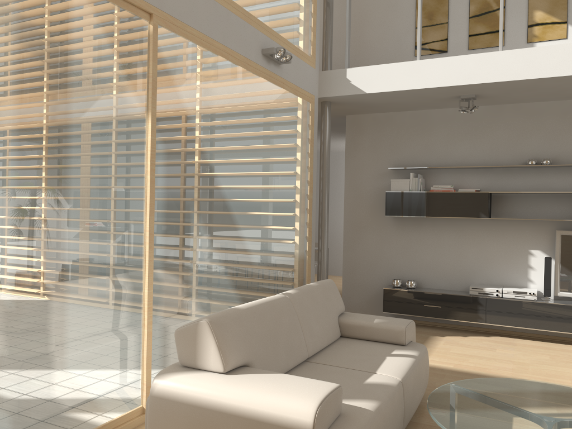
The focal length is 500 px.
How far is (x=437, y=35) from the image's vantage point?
243 inches

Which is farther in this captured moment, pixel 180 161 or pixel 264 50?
pixel 264 50

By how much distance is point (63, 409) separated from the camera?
8.79 feet

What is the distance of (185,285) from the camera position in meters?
3.57

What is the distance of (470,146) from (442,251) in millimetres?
1316

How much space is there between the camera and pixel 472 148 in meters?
5.99

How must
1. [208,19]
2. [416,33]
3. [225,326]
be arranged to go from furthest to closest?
[416,33] > [208,19] > [225,326]

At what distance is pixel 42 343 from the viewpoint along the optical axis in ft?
8.39

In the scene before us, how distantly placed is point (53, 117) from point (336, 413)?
2.06 m

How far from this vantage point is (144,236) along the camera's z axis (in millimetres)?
3214

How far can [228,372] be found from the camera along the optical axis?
248cm

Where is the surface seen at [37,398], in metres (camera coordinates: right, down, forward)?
(-1.27, 0.94, 2.53)

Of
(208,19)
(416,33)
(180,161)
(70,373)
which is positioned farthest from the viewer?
(416,33)

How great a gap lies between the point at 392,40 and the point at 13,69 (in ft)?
16.7

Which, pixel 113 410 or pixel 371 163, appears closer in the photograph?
pixel 113 410

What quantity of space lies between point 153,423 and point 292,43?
12.8 feet

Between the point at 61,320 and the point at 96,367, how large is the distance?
0.40 m

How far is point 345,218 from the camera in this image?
6.70 metres

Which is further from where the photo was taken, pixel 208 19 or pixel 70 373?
pixel 208 19

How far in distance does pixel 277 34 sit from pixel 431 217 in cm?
278

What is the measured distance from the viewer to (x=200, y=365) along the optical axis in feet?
8.20

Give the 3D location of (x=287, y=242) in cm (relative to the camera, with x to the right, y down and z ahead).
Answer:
(1, 28, 506)

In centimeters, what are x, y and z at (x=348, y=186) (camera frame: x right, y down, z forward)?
(85, -37, 668)
